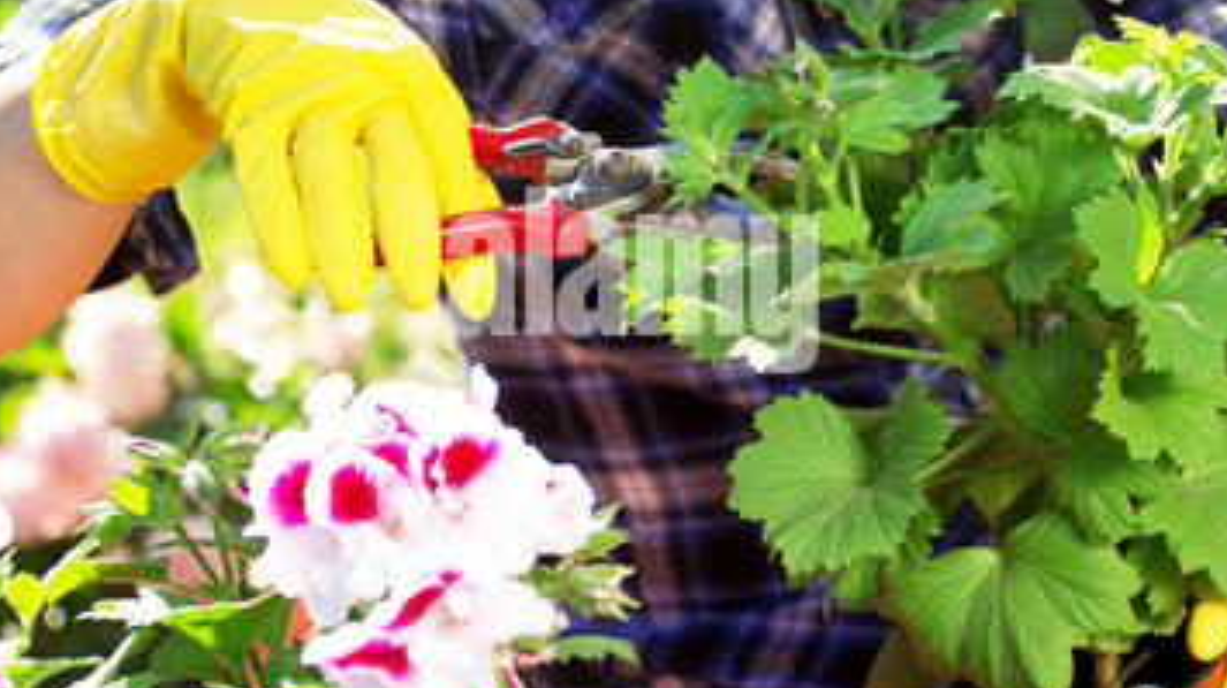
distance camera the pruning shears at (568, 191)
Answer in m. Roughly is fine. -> 0.95
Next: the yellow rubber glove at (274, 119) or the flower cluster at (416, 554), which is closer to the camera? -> flower cluster
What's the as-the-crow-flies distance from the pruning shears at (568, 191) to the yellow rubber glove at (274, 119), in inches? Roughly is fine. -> 5
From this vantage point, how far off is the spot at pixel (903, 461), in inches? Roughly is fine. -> 35
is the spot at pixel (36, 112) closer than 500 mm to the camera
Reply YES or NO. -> NO
